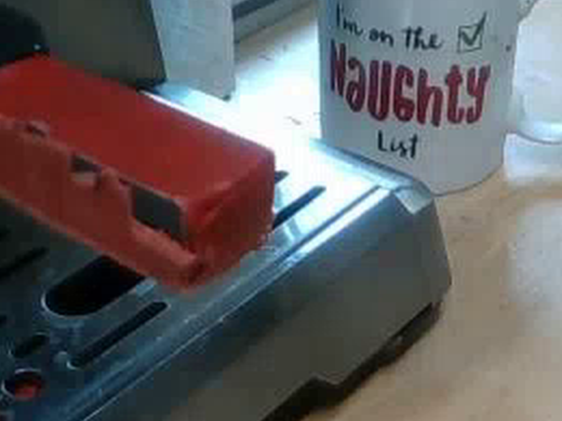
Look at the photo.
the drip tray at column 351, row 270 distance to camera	42 centimetres.
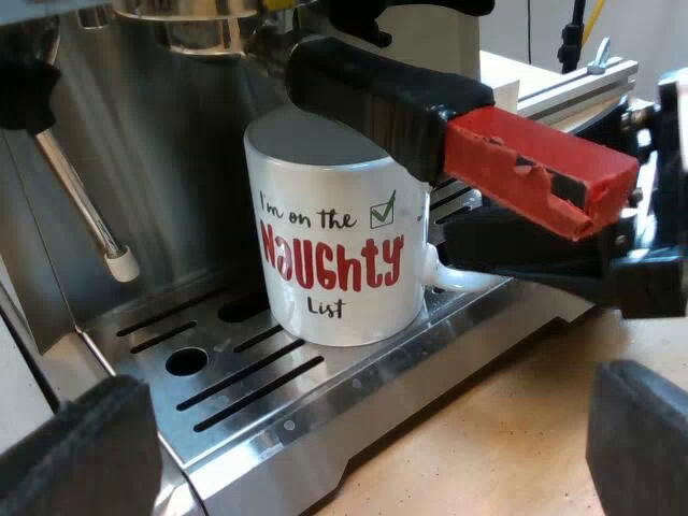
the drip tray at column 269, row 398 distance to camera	29 centimetres.
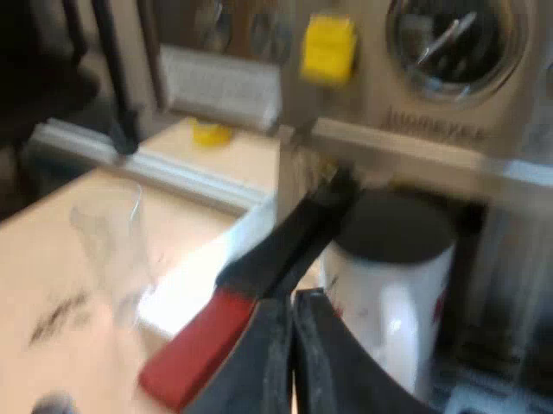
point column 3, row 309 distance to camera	52 centimetres.
